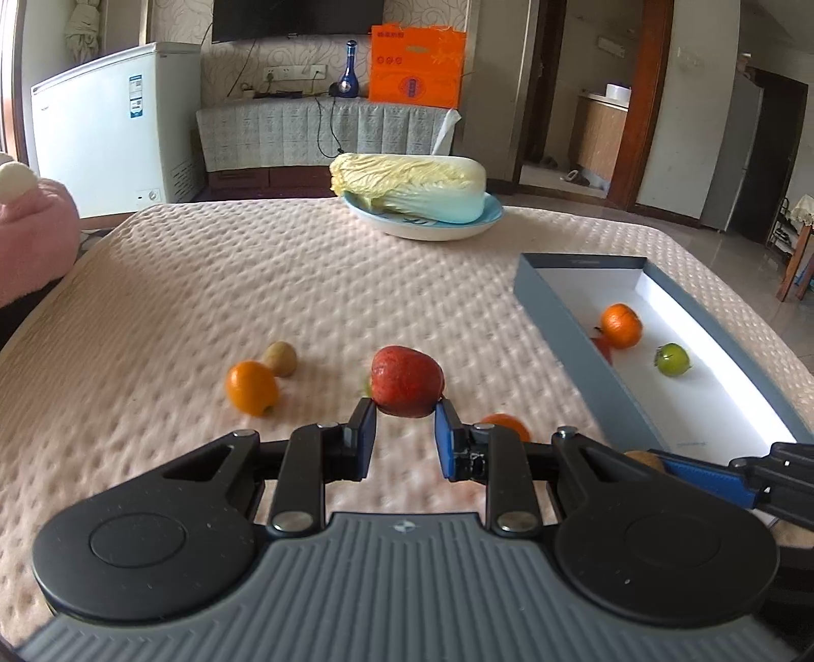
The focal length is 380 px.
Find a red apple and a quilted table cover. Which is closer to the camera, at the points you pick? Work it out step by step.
Red apple: pixel (405, 378), depth ≈ 14.7 cm
Quilted table cover: pixel (111, 378), depth ≈ 21.5 cm
Compare the depths: 14.7 < 21.5
Answer: red apple
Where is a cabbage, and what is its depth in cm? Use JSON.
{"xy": [445, 189], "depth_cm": 42.3}
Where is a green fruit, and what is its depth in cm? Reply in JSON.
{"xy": [671, 361], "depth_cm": 25.4}
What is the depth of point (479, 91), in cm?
180.4
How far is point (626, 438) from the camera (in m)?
0.197
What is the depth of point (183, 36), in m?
1.392
